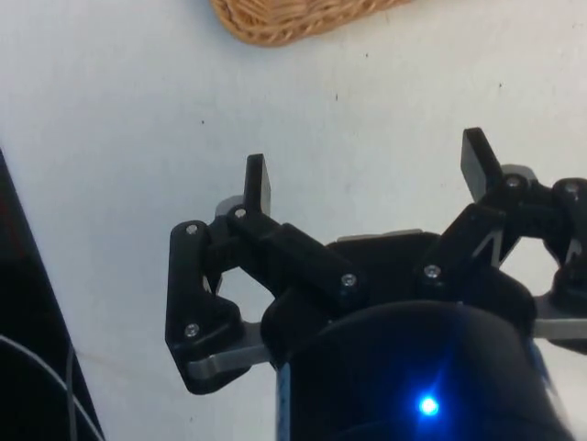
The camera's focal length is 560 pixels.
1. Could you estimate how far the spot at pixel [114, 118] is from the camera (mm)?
About 471 mm.
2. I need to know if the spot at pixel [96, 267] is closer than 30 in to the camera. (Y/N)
Y.
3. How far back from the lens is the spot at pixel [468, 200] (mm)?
About 496 mm.
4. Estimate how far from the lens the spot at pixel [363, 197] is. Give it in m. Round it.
About 0.50 m.
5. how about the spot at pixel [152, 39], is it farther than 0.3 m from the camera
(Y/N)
Y.
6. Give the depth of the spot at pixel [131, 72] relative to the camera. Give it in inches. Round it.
About 18 in.
